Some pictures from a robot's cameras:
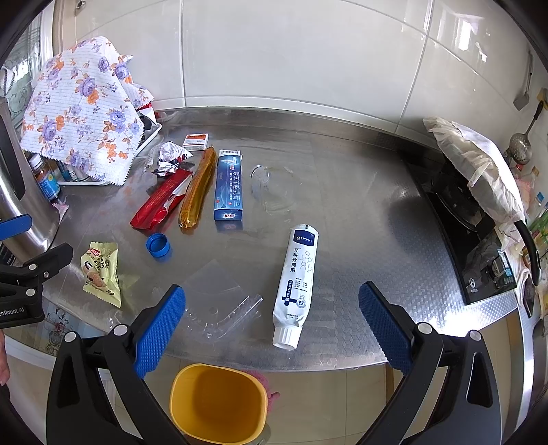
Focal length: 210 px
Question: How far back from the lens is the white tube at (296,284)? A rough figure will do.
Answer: around 23 cm

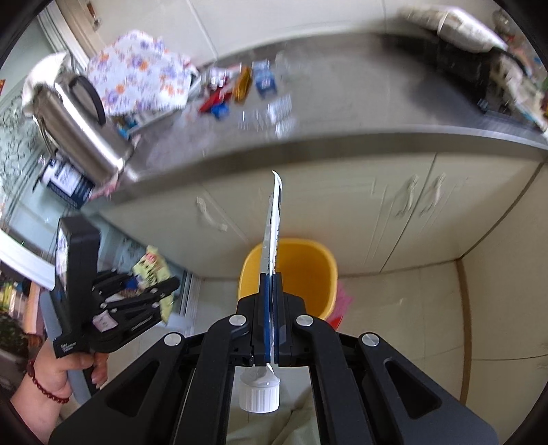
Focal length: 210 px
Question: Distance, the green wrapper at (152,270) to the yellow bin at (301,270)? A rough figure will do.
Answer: around 48 cm

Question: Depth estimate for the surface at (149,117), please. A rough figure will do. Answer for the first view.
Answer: around 43 cm

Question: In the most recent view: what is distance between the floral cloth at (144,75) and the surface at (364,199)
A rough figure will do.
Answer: around 68 cm

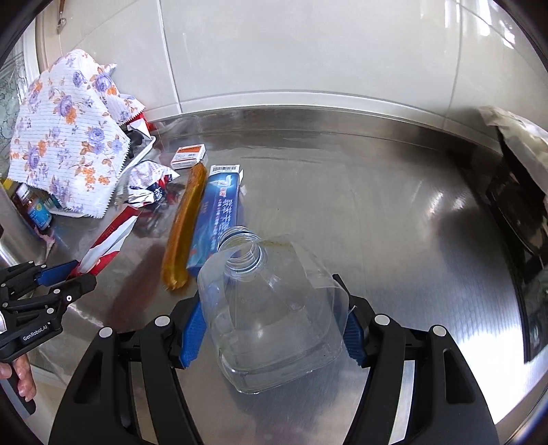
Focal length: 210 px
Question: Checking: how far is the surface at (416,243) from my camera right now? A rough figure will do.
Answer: around 20 cm

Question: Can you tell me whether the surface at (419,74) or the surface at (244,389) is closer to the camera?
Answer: the surface at (244,389)

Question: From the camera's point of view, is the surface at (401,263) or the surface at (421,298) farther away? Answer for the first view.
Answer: the surface at (401,263)

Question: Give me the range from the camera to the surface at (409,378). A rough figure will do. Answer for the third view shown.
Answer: around 11 cm

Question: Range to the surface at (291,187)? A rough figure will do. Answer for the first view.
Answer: around 36 cm

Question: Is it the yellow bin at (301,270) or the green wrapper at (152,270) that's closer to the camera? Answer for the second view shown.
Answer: the green wrapper

